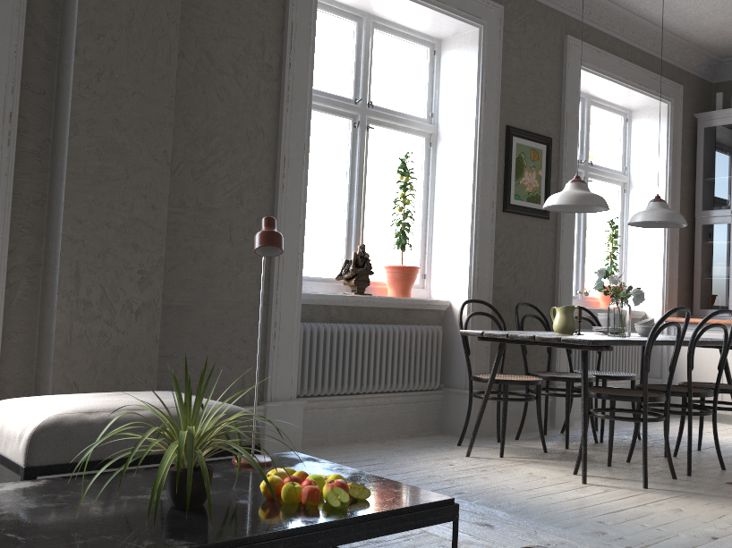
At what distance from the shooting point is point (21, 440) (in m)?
2.50

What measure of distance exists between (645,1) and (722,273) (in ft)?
8.24

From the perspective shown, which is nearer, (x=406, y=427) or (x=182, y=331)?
(x=182, y=331)

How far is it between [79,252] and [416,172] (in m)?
7.32

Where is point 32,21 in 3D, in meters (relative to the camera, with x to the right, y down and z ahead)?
(-1.45, -1.10, 3.51)

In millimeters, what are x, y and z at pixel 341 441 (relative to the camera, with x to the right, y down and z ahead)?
(-148, 1016, 4845)

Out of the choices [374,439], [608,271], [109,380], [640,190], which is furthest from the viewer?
[640,190]

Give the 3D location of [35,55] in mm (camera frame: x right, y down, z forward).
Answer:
(-1438, -952, 3520)

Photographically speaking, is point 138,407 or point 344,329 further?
point 344,329

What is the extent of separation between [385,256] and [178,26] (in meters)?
6.49

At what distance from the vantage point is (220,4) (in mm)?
4092

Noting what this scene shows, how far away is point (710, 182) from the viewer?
278 inches

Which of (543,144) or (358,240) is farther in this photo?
(543,144)

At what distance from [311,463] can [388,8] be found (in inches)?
131

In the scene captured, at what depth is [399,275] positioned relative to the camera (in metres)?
5.14

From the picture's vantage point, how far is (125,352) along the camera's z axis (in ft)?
11.7

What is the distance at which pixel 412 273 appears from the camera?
516cm

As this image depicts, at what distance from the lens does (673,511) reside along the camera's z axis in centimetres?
345

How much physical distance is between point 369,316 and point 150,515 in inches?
119

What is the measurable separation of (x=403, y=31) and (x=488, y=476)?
3050 millimetres

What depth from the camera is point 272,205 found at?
169 inches

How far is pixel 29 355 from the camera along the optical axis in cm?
351

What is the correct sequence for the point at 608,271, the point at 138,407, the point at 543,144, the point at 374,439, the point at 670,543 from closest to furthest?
1. the point at 138,407
2. the point at 670,543
3. the point at 608,271
4. the point at 374,439
5. the point at 543,144
